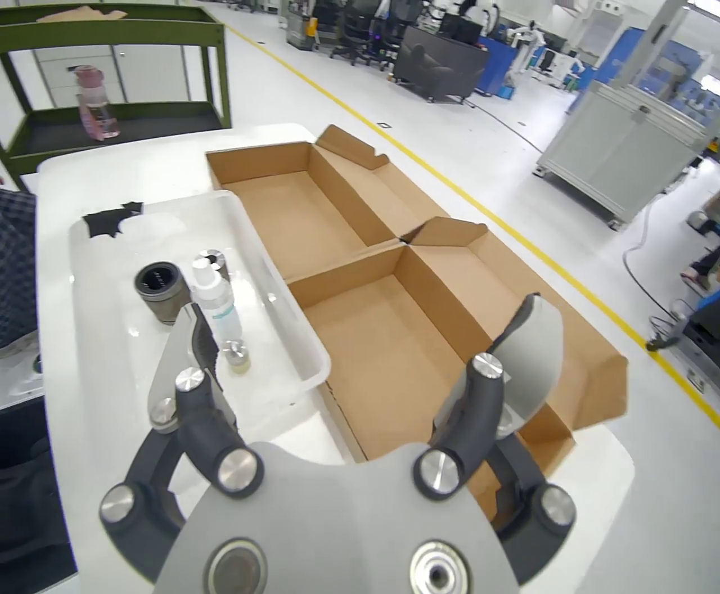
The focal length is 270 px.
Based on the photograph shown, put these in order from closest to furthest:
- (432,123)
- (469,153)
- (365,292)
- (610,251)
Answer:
(365,292) < (610,251) < (469,153) < (432,123)

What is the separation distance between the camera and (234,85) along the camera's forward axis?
2.36 m

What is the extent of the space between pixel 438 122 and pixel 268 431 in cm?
324.0

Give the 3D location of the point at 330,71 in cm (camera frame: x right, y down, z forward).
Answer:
(-23.7, -260.1, 316.5)

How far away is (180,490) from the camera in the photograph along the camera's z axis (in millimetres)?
252

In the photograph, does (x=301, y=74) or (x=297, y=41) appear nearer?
(x=301, y=74)

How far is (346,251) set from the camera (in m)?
0.48

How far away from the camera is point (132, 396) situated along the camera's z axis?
291mm

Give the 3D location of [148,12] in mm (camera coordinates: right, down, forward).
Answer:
(-645, -879, 768)

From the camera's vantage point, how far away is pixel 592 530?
0.28m

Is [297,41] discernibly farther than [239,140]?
Yes

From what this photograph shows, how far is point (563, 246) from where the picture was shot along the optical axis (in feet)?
5.73

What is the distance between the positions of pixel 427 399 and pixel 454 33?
12.702 feet

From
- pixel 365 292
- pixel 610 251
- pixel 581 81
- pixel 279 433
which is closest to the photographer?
pixel 279 433

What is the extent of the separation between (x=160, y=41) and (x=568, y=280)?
6.863 feet

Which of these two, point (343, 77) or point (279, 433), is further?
point (343, 77)

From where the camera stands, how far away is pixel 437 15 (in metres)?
3.10

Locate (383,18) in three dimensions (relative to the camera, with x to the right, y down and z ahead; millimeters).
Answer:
(450, -3490, 3299)

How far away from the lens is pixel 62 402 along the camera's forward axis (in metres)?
0.27

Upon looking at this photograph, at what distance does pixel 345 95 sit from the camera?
2.72 meters

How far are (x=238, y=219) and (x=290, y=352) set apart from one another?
193 mm

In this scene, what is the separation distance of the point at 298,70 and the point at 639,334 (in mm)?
3842

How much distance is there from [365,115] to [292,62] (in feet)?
4.93
